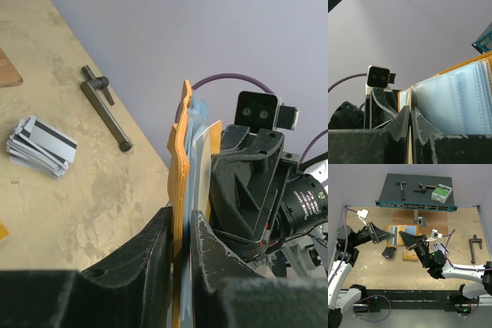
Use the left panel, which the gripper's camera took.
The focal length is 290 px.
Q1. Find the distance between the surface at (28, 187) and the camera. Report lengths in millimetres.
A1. 511 millimetres

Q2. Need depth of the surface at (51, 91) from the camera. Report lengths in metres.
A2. 0.655 metres

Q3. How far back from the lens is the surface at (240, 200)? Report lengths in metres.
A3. 0.209 metres

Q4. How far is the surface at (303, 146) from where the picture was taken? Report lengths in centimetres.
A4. 76.7 centimetres

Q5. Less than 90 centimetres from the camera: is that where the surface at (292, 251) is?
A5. no

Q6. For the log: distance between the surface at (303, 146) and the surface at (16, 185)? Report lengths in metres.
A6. 0.677 metres

